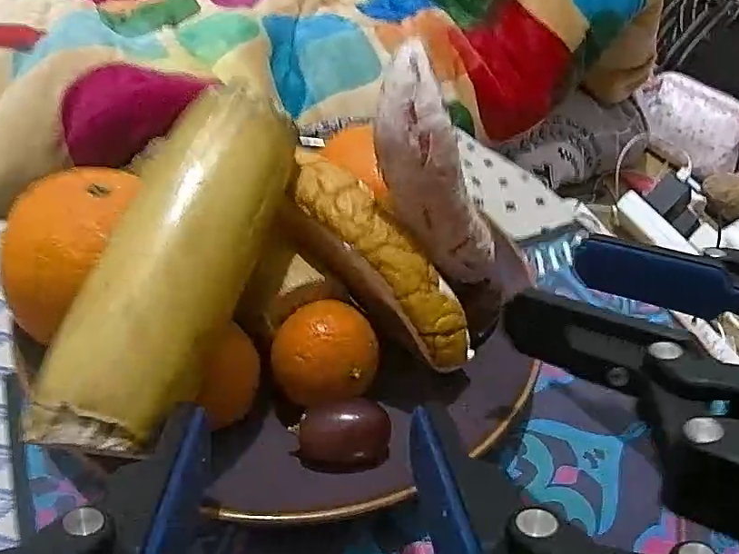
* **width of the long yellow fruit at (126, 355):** 3.5 cm
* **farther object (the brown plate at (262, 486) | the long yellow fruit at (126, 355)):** the brown plate
